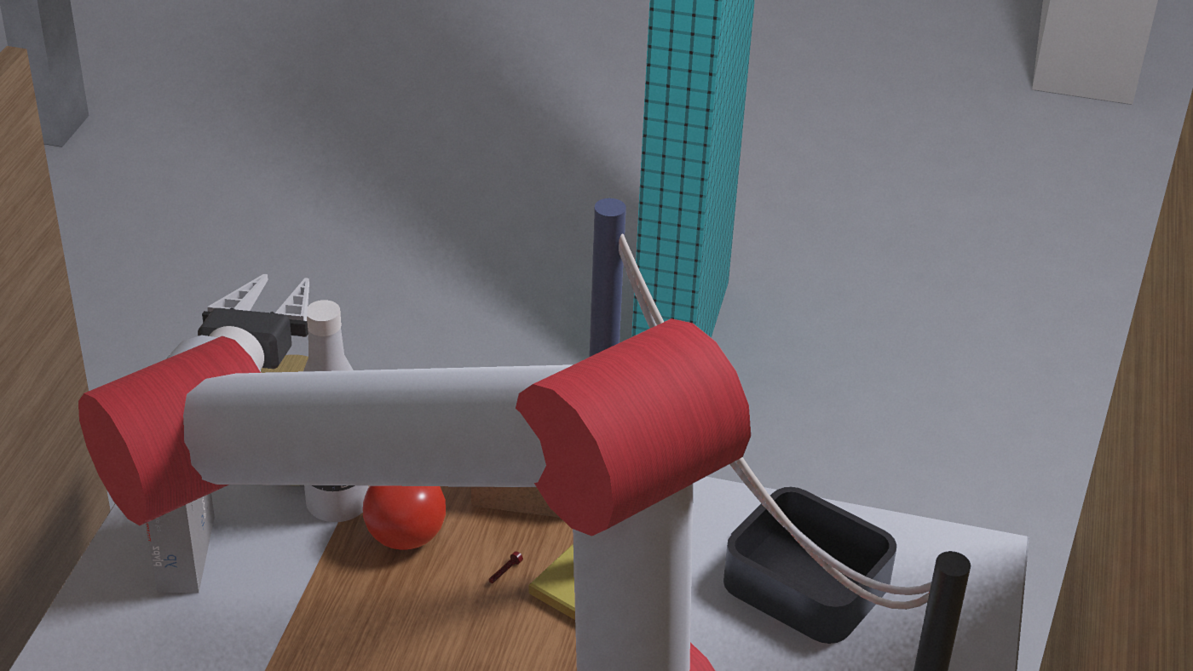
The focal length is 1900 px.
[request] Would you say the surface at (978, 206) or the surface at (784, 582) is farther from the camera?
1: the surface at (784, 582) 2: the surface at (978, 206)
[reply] 2: the surface at (978, 206)
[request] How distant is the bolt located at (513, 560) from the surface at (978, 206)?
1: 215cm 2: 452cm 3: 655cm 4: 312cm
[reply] 1: 215cm
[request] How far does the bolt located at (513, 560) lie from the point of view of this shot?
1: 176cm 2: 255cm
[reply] 1: 176cm
